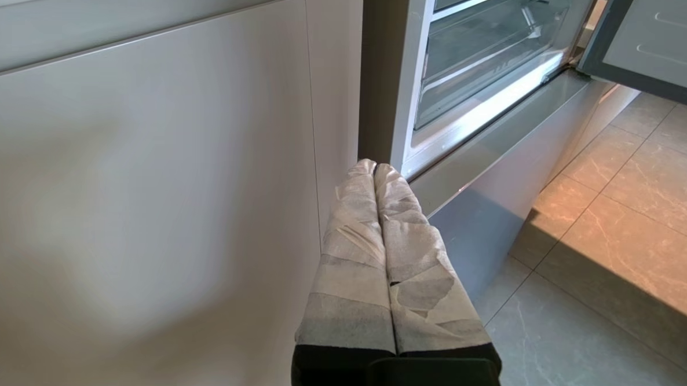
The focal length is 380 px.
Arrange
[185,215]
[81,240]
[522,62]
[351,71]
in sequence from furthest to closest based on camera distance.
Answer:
1. [522,62]
2. [351,71]
3. [185,215]
4. [81,240]

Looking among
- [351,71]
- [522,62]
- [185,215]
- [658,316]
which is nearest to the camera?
[185,215]

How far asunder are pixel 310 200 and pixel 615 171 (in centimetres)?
178.5

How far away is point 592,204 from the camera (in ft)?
5.156

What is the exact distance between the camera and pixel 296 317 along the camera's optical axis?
57.7 cm

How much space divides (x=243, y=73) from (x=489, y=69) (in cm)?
49.9

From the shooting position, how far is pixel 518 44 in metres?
0.716

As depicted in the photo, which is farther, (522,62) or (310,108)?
(522,62)

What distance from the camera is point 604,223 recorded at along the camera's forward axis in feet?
4.940

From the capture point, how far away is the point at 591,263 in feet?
4.530

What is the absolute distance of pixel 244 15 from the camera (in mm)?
268

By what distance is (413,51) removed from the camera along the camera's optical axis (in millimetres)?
398

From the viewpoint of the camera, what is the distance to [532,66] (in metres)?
0.714

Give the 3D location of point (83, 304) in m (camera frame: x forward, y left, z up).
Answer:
(0.298, 0.208, -0.089)

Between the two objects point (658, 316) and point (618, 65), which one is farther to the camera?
point (658, 316)

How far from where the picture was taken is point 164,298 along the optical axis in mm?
359

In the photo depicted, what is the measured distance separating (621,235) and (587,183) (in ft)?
0.916

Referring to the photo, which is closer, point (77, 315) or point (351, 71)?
point (77, 315)

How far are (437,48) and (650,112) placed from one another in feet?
6.862

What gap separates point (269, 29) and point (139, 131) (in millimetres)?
121

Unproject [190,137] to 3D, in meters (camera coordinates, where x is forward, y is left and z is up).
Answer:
(0.288, 0.118, 0.043)

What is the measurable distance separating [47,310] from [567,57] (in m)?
0.919

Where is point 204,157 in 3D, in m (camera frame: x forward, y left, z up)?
(0.308, 0.113, 0.029)
